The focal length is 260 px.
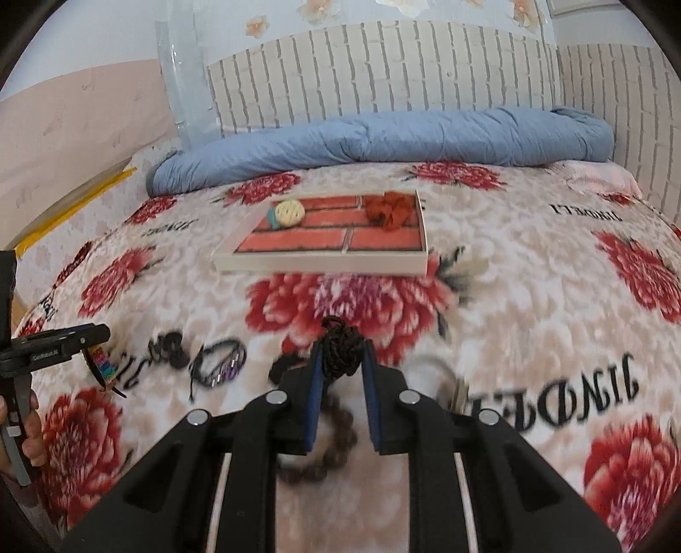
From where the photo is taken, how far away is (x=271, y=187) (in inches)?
28.59

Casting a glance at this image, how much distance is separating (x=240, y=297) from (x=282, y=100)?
1.148 m

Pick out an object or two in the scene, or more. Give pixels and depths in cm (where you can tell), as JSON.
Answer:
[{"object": "black scrunchie", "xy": [285, 366]}, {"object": "rolled blue duvet", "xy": [383, 136], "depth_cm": 74.9}, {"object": "pale watch band", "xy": [439, 374]}, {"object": "orange-red scrunchie", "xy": [390, 209], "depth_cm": 43.1}, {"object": "black bow clip", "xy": [170, 345], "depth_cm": 25.1}, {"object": "white tray", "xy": [319, 262], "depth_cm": 35.2}]

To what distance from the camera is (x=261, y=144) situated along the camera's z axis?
0.840 metres

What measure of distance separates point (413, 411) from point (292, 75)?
137.3 cm

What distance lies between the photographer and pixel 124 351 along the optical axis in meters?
0.283

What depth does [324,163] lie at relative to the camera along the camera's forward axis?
82.5 centimetres

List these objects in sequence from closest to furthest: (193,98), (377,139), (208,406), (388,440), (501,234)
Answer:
(388,440) → (208,406) → (501,234) → (377,139) → (193,98)

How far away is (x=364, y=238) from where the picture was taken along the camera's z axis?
42.5 centimetres

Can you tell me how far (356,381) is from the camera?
0.233 m

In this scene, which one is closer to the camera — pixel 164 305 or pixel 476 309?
pixel 476 309

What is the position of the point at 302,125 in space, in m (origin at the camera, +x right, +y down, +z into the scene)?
(-0.159, -0.637, 0.944)

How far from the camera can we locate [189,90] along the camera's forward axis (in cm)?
98.1

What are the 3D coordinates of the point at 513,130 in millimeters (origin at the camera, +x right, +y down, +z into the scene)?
(573, -496, 631)

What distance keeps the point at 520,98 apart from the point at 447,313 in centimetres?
131.6

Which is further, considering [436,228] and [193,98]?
[193,98]

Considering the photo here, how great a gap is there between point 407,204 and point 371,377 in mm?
403

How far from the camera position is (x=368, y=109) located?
104.0cm
